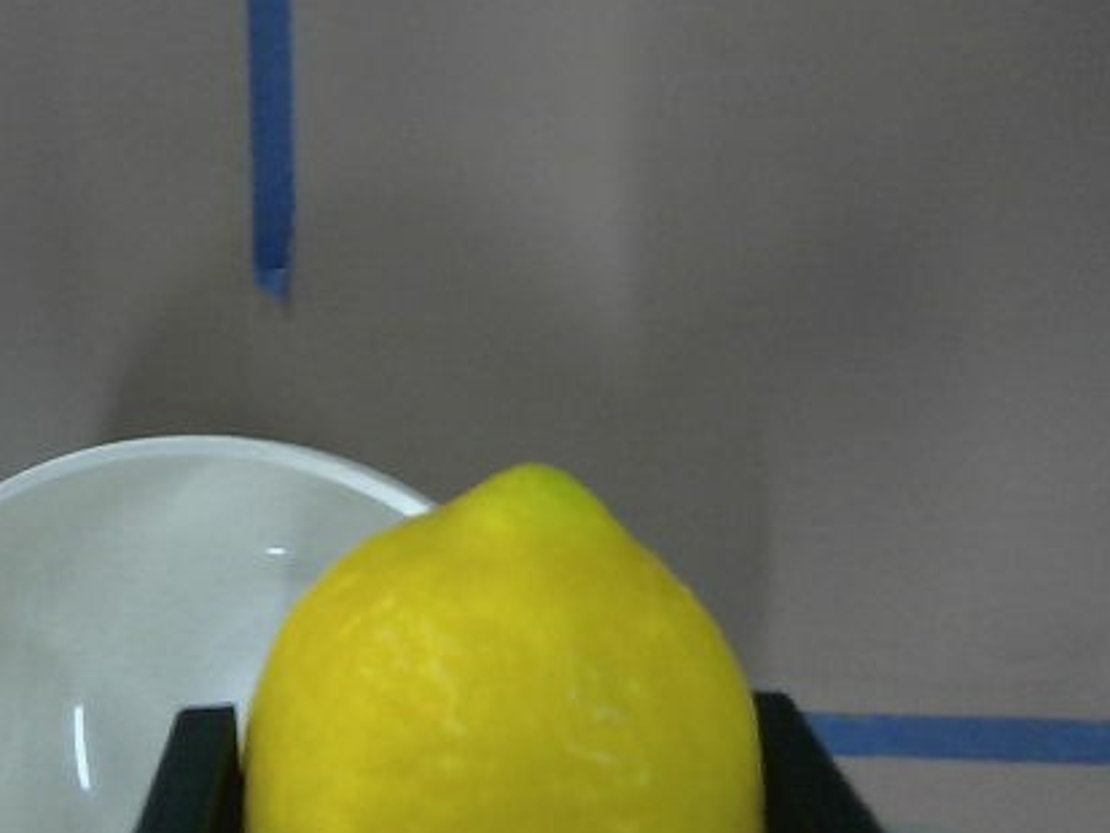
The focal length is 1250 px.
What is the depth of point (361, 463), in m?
0.283
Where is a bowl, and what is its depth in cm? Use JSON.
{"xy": [108, 592], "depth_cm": 28.1}
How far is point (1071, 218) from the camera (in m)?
0.260
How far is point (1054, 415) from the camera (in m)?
0.264
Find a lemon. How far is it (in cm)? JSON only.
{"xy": [503, 761], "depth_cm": 12.6}
